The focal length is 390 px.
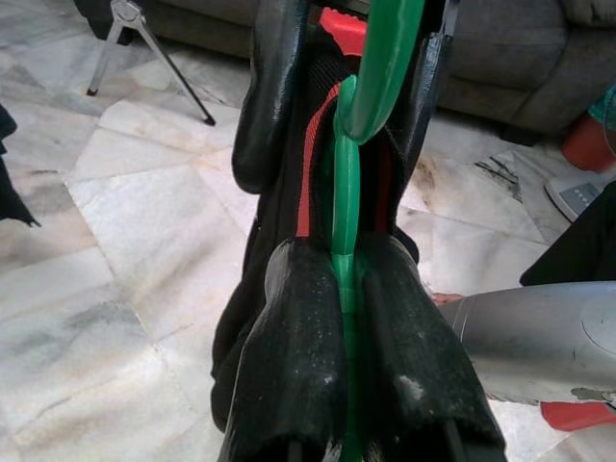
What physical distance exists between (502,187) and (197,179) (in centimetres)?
100.0

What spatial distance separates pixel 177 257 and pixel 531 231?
106.6cm

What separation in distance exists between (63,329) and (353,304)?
950mm

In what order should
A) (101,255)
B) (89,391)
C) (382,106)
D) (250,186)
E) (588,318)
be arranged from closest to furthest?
(382,106)
(250,186)
(588,318)
(89,391)
(101,255)

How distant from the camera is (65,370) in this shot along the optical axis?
0.79m

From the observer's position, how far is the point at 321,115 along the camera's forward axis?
9.1 centimetres

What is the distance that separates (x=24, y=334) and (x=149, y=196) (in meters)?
0.43

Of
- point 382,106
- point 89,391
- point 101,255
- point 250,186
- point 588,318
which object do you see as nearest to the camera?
point 382,106

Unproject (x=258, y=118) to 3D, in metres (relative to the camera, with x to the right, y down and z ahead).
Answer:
(-0.016, -0.034, 0.120)

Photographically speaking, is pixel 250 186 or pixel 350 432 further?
pixel 250 186

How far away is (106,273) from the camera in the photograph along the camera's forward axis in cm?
91.5

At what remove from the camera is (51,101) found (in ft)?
3.98

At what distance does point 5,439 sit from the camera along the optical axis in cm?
70.7

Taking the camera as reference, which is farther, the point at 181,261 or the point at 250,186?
the point at 181,261

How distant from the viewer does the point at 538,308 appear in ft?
0.99

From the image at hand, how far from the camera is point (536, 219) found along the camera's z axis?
1.26 metres

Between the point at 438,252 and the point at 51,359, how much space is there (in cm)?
97.1

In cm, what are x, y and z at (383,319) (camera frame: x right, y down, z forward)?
(1.2, 1.4, 6.3)

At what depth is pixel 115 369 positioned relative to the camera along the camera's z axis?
801 millimetres

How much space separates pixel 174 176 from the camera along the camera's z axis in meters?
1.11

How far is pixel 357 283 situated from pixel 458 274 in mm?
1082

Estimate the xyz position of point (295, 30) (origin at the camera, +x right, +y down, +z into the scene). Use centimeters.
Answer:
(-0.5, -6.4, 12.3)

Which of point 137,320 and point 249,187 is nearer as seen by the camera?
point 249,187
